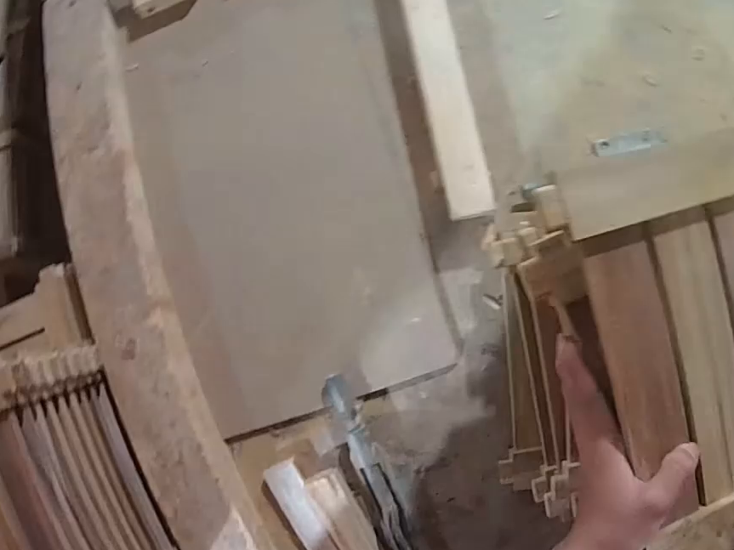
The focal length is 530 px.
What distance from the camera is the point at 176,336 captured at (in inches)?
21.00

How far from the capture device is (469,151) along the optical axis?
51.1cm

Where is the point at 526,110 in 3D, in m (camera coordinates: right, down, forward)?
(0.177, -0.189, 0.556)

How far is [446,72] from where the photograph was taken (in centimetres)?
51.4

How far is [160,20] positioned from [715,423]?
701 mm

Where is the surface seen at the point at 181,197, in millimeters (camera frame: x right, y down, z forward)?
(-212, -86, 564)

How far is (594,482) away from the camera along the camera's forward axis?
30.8 centimetres

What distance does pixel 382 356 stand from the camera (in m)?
0.55

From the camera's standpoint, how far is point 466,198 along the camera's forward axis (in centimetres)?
51.2

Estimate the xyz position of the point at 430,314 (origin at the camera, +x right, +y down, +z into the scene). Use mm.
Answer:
(67, 42, 552)

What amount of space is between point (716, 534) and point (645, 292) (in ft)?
0.63

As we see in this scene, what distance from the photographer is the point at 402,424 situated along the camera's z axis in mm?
552

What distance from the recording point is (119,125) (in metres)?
0.53

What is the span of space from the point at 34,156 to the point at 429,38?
39.49 inches

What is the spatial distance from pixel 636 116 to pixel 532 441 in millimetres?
406

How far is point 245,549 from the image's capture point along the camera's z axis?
0.51 m
